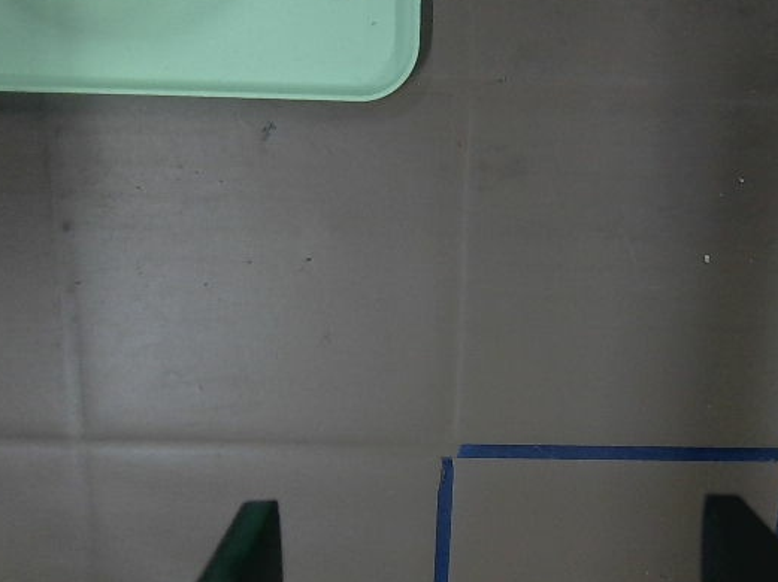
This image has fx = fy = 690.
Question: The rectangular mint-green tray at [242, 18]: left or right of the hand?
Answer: left

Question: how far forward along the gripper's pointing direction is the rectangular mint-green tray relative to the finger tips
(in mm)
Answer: 259

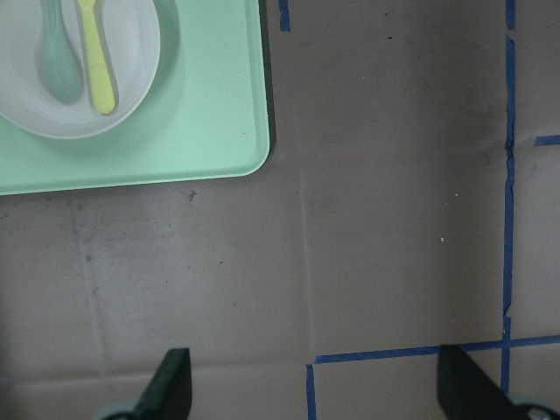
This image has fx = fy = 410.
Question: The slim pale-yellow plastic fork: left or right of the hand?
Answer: left

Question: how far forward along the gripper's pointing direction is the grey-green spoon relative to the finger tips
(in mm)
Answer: 277

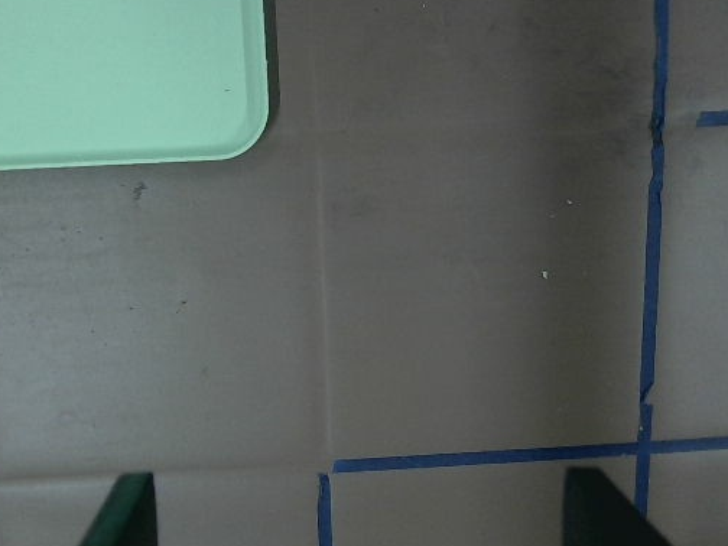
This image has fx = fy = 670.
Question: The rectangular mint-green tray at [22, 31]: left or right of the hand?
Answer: left

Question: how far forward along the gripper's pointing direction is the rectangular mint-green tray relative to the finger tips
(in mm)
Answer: 285

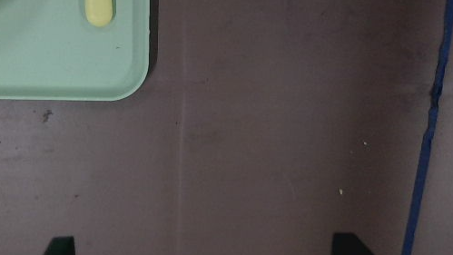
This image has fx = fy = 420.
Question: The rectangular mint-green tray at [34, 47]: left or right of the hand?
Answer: left

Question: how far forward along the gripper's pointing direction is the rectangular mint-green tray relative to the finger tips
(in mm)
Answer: 207

